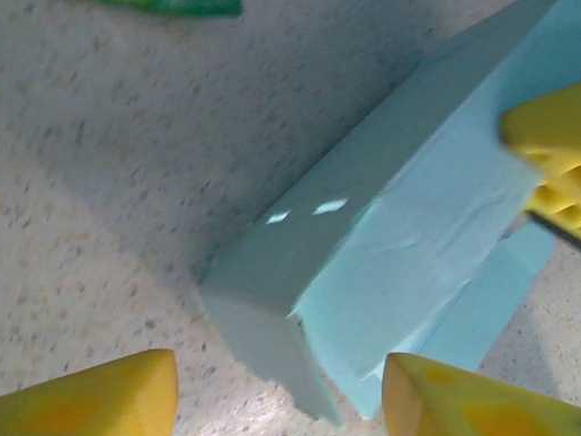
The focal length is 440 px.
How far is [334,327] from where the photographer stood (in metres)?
0.131

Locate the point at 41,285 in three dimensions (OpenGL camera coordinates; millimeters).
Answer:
(-100, -27, -171)

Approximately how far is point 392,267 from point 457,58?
14.6cm

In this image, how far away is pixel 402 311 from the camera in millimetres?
135

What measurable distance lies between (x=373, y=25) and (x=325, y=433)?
0.836 feet

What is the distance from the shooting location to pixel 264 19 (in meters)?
0.241

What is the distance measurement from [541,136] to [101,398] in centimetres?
14.9

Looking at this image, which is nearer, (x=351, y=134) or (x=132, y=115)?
(x=132, y=115)

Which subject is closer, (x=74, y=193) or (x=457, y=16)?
(x=74, y=193)

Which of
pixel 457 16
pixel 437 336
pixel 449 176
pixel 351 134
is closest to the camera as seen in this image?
pixel 449 176

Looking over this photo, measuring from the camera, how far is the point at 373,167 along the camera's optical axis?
168 millimetres

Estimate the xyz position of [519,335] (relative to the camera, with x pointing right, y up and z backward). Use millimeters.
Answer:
(186, -95, -362)

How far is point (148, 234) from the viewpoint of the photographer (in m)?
0.197

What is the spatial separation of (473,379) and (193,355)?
0.507ft

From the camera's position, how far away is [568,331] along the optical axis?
1.341 feet

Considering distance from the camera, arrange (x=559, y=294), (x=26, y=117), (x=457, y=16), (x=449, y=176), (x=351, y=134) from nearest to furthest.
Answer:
(x=449, y=176), (x=26, y=117), (x=351, y=134), (x=457, y=16), (x=559, y=294)

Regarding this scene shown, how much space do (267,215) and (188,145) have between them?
5.2 cm

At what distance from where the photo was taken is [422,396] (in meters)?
0.071

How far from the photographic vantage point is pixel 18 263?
168mm

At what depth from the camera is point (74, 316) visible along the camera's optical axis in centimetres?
17.8

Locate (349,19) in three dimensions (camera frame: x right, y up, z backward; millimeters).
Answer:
(38, 126, -279)

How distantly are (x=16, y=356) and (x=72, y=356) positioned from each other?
0.067ft

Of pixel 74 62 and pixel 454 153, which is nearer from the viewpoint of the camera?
pixel 454 153
